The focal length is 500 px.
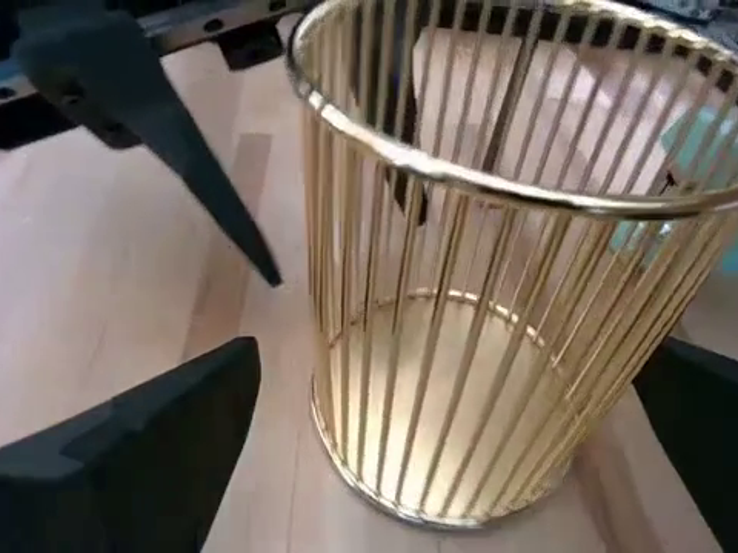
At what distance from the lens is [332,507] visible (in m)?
0.13

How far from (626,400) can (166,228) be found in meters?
0.18

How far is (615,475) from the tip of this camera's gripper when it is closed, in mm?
79

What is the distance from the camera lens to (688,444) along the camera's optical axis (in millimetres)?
82

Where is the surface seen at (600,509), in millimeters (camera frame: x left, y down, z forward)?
(-66, 67, 137)

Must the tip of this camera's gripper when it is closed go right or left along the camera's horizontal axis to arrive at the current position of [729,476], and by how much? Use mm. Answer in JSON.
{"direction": "right", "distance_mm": 38}

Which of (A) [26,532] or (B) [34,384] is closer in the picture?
(A) [26,532]

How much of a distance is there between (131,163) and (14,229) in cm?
5.5

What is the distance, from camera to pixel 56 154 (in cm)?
22.5

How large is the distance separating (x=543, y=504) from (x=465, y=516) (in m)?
0.03

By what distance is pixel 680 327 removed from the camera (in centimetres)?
19.3

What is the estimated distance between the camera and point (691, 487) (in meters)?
0.08

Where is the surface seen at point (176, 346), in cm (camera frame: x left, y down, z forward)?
(6.1, 2.2, 16.2)

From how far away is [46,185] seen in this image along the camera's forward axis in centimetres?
20.9

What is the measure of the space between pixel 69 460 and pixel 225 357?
3.6 cm

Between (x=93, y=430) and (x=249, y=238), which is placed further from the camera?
(x=249, y=238)

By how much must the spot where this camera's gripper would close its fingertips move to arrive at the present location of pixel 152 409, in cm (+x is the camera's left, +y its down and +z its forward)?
(4.9, 0.1, -3.5)

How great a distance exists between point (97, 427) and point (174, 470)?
0.01 metres

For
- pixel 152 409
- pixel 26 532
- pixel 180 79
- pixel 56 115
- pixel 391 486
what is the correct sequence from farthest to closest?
pixel 180 79 > pixel 56 115 > pixel 391 486 > pixel 152 409 > pixel 26 532

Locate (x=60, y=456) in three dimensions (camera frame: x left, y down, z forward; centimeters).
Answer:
(3.6, 2.1, 6.1)

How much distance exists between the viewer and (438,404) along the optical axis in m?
0.11

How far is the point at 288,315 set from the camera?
17.5 cm

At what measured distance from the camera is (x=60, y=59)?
12.6 cm

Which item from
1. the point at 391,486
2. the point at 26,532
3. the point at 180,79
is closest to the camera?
the point at 26,532

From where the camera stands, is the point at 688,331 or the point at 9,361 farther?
the point at 688,331

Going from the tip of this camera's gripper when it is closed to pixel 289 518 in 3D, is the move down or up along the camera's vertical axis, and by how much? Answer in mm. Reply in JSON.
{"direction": "down", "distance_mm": 44}

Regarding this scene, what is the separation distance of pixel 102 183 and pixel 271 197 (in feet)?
0.23
